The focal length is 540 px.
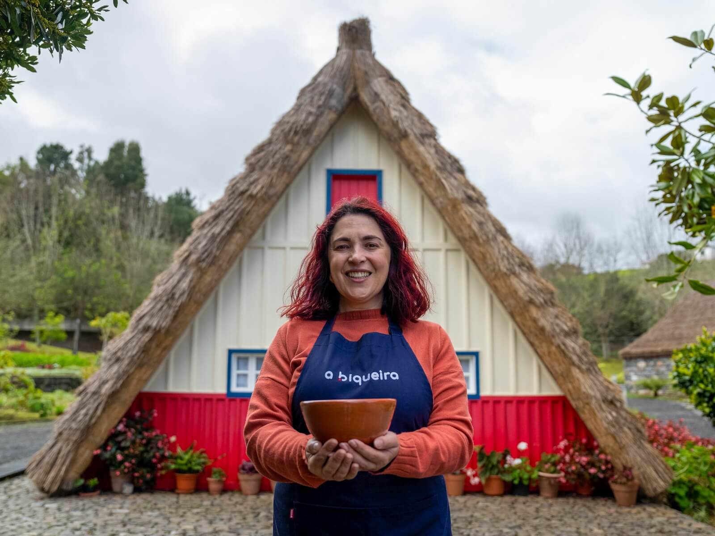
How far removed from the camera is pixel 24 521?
4.28m

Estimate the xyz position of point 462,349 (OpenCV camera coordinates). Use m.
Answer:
(1.10, 0.85, 5.58)

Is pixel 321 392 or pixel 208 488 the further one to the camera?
pixel 208 488

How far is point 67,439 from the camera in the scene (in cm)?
487

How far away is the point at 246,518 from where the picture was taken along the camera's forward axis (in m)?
4.52

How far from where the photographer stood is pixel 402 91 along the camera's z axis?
19.6ft

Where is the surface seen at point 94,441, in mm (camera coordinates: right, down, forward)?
(-2438, 1605, 4961)

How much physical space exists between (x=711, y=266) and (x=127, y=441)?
23830 mm

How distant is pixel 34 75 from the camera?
208 cm

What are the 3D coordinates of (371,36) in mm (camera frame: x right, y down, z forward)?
(164, -2696, 6227)

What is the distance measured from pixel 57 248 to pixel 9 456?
1838cm

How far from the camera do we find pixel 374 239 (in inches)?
60.0

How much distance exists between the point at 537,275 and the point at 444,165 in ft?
4.77

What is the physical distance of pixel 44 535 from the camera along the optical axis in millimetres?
3955

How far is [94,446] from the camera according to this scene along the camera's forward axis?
16.3 ft

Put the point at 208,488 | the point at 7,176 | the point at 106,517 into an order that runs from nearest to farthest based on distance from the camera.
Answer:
the point at 106,517 → the point at 208,488 → the point at 7,176

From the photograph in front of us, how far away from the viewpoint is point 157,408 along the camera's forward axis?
18.0ft

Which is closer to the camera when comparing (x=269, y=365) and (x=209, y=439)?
(x=269, y=365)

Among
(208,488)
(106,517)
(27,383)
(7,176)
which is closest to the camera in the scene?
(106,517)

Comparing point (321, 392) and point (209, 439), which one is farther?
point (209, 439)

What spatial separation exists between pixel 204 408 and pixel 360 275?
454 centimetres

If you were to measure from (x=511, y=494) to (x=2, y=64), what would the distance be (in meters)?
5.42

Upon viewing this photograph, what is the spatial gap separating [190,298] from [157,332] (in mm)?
434
